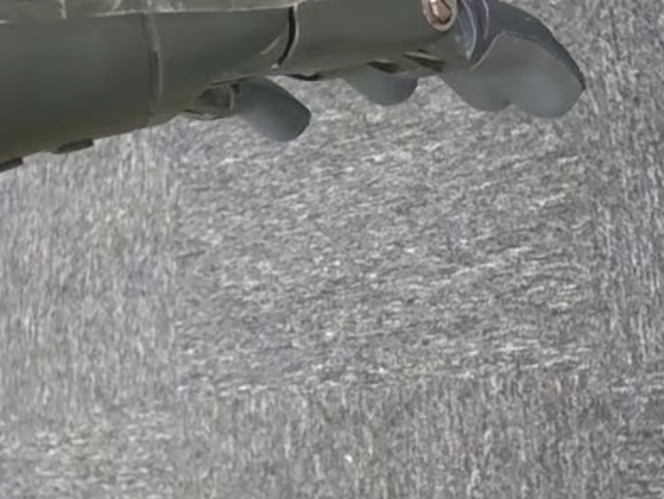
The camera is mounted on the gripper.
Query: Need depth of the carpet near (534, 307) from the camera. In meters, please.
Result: 0.595 meters
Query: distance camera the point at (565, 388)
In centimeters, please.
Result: 56.7 centimeters
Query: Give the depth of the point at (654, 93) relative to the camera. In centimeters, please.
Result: 59.2 centimeters
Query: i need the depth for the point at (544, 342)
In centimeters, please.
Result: 58.3 centimeters
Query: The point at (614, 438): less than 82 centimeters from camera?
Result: yes
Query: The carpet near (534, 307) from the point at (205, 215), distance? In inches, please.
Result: 15.0 inches
